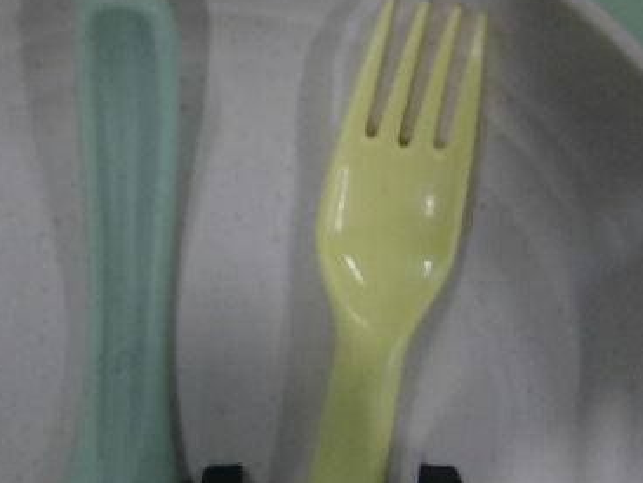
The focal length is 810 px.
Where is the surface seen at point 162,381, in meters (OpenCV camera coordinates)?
(-0.029, 0.026, 0.146)

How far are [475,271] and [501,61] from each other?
0.039 m

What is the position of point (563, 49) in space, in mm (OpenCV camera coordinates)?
(38, -30, 130)

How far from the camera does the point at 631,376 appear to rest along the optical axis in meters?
0.161

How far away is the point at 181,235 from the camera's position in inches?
5.66

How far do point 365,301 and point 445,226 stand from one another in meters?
0.019

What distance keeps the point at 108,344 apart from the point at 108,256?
0.053 feet

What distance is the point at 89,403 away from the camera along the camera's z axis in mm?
145

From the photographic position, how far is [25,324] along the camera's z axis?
0.143 m

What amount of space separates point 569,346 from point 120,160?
91 millimetres

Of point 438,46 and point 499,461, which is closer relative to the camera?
point 438,46

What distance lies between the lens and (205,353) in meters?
0.148

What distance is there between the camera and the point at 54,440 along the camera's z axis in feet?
0.481

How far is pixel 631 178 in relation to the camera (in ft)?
0.468

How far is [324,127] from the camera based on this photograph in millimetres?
144

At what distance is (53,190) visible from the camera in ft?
0.457

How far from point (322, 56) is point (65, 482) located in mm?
91

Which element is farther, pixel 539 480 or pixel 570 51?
pixel 539 480

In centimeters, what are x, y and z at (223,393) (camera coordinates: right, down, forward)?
(-1.8, 2.8, 15.0)

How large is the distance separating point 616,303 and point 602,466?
33 millimetres

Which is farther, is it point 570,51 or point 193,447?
point 193,447
